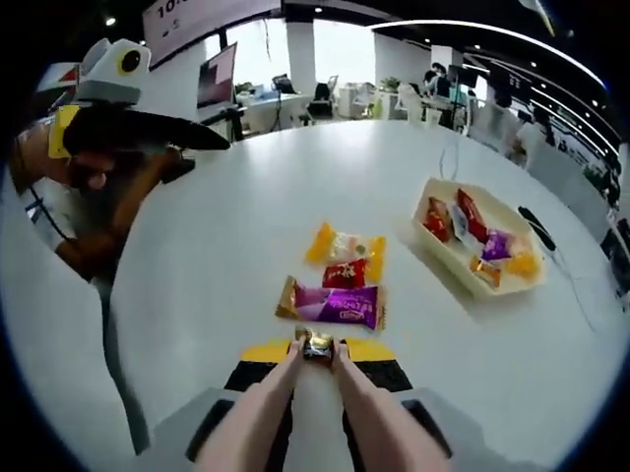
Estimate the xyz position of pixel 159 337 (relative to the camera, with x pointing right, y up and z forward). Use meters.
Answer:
(-0.135, -0.080, 0.124)

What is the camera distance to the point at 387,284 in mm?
196

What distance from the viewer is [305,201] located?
0.283m

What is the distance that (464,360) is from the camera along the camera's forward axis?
0.453 feet

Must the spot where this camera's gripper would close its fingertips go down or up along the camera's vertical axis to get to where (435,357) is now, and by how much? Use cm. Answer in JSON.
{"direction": "down", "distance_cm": 4.6}

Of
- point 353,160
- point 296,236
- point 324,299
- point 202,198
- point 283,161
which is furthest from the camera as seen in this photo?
point 353,160

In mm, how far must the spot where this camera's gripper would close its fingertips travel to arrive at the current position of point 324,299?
40

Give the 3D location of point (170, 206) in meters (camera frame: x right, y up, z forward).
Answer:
(-0.221, 0.056, 0.250)

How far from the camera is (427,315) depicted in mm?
174

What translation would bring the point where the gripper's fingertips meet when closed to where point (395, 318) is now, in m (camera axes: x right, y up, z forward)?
(0.058, -0.013, 0.043)

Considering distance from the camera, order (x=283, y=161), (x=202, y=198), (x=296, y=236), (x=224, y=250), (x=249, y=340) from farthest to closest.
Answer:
(x=283, y=161)
(x=202, y=198)
(x=296, y=236)
(x=224, y=250)
(x=249, y=340)

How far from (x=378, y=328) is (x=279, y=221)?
0.163 metres

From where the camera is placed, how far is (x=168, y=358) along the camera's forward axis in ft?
0.376

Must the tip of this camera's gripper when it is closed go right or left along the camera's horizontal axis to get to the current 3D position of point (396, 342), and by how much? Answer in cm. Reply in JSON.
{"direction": "right", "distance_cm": 5.4}

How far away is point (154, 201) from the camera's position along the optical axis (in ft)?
0.842

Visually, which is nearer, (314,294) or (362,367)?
(362,367)

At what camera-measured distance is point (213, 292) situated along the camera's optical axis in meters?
0.167

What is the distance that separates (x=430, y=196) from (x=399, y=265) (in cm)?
9.5

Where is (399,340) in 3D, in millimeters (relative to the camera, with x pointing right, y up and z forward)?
(69, -84, 155)

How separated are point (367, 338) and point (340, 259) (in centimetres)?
7.9

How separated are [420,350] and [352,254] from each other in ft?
0.376

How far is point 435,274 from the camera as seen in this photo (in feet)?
0.693

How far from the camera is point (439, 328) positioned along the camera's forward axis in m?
0.163

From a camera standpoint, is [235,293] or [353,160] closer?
[235,293]

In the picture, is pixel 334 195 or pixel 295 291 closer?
pixel 295 291

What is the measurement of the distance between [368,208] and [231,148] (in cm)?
35.1

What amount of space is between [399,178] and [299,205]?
9.09 inches
